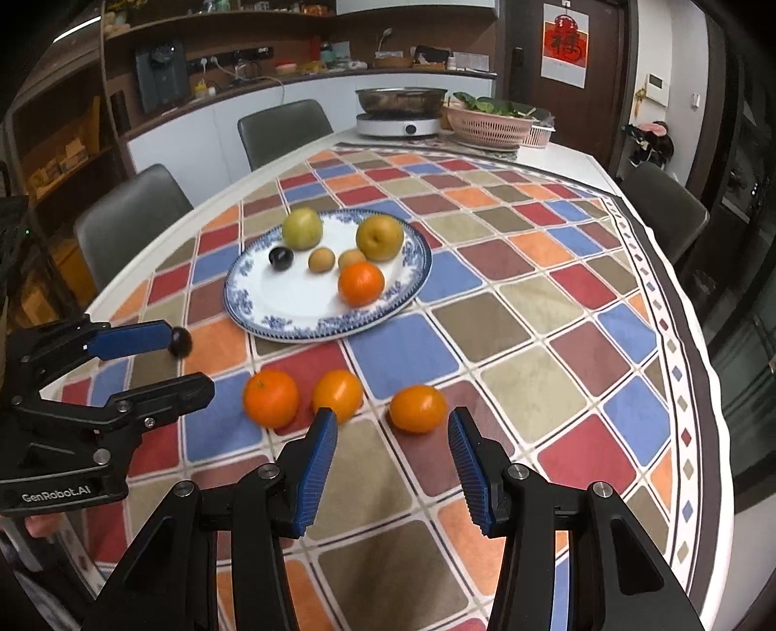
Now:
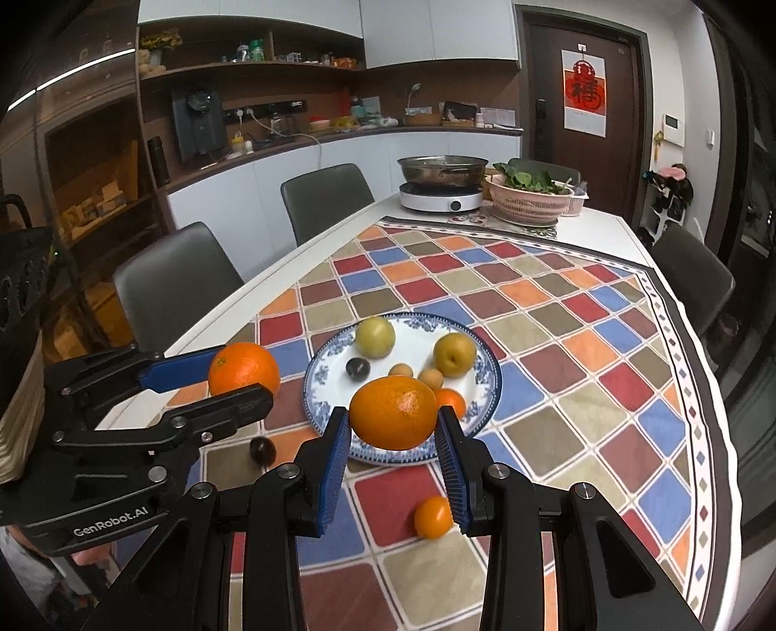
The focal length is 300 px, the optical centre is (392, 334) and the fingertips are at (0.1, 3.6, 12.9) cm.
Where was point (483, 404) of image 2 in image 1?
[407, 283]
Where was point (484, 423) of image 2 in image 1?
[405, 299]
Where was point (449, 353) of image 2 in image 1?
[371, 233]
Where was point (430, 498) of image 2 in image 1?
[331, 370]
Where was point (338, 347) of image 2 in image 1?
[267, 243]
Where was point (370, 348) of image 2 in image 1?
[295, 237]
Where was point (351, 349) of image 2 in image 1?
[279, 243]
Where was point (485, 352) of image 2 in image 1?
[417, 239]
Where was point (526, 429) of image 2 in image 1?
[459, 313]
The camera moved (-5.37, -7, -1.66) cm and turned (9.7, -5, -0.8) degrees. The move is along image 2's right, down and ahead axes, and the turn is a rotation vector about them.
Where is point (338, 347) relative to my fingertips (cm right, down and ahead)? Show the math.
Match in image 1: (267, 243)
Lens distortion: too large to triangulate
Depth by eye ≈ 37.2 cm
Right of the camera = (x - centre x) · depth / focal length = (338 - 392) · 37.2 / 300 = -6.7 cm
Down from the camera = (y - centre y) · depth / focal length = (347 - 334) · 37.2 / 300 = 1.6 cm
Offset = (right, down, depth) - fingertips = (-6.7, 1.6, 37.2) - (0.1, 3.6, 12.9) = (-6.8, -2.0, 24.3) cm
Between the fingers? no
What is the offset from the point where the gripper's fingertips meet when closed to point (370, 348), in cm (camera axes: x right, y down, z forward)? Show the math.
Match in image 1: (295, 237)
Lens distortion: too large to triangulate
Depth by eye ≈ 34.7 cm
Right of the camera = (x - centre x) · depth / focal length = (370 - 392) · 34.7 / 300 = -2.5 cm
Down from the camera = (y - centre y) · depth / focal length = (348 - 334) · 34.7 / 300 = 1.6 cm
Offset = (right, down, depth) - fingertips = (-2.5, 1.6, 34.7) - (0.1, 3.6, 12.9) = (-2.6, -2.0, 21.8) cm
Between the fingers? no
